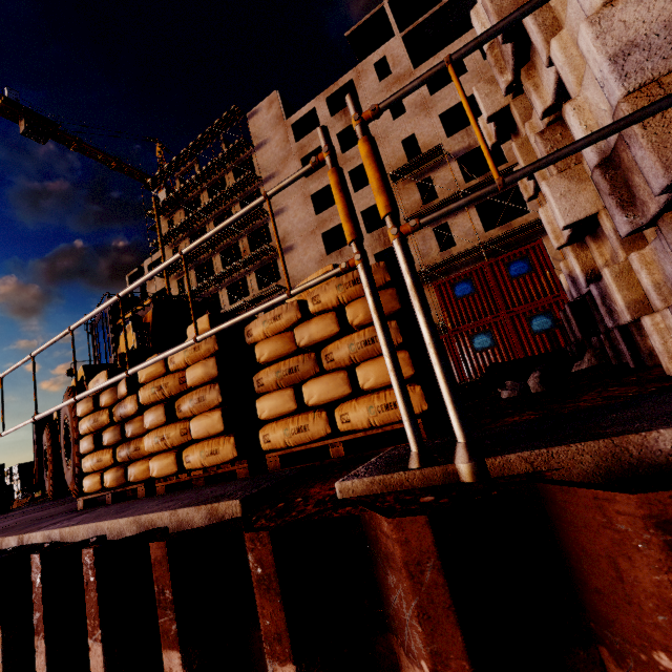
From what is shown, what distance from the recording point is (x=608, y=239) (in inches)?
91.0

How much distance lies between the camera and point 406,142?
2803 centimetres

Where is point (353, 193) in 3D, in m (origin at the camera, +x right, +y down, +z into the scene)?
(1.47, -12.06, 28.48)

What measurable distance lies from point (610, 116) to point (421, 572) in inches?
78.1

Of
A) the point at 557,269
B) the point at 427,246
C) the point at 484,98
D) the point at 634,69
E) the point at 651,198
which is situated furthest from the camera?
the point at 427,246

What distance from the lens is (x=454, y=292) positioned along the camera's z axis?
16.2 metres

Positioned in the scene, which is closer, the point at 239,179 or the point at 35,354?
the point at 35,354

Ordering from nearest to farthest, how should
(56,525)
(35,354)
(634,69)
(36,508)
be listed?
1. (634,69)
2. (56,525)
3. (35,354)
4. (36,508)

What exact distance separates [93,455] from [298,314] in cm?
292

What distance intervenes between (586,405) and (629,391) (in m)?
0.31

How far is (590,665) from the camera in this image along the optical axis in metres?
0.75

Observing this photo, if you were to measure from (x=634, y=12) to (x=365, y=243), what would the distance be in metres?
27.1

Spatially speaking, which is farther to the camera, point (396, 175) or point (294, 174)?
point (396, 175)

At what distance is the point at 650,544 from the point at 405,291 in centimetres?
199

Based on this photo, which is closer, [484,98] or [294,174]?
[294,174]

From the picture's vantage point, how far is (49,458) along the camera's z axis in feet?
26.3

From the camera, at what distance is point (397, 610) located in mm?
888

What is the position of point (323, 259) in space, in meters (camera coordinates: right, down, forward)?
(-1.06, -6.66, 29.39)

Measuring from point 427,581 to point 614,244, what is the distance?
8.17 ft

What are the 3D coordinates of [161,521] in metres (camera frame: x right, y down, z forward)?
(-0.88, 0.93, 1.68)

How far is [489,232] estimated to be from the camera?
2306 cm

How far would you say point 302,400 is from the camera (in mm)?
2316

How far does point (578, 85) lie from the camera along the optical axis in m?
1.73
